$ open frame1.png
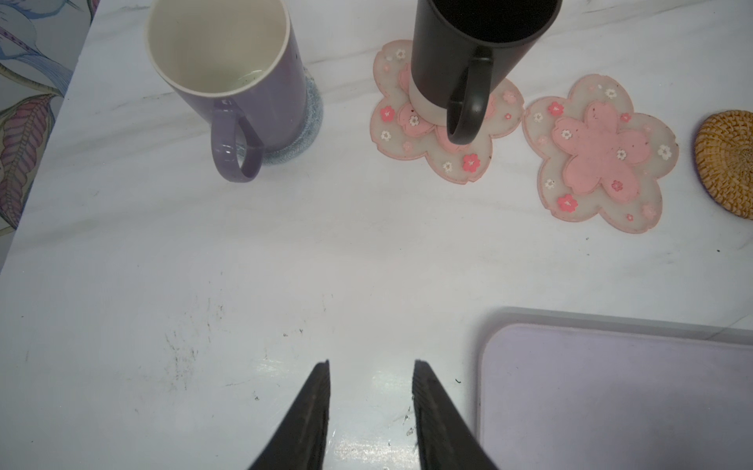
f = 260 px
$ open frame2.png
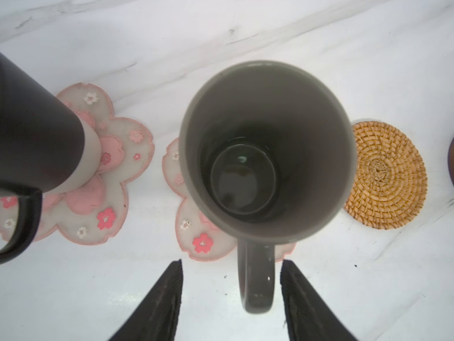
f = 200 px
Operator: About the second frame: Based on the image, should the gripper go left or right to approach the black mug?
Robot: left
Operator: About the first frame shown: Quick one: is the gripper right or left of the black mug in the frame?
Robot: left
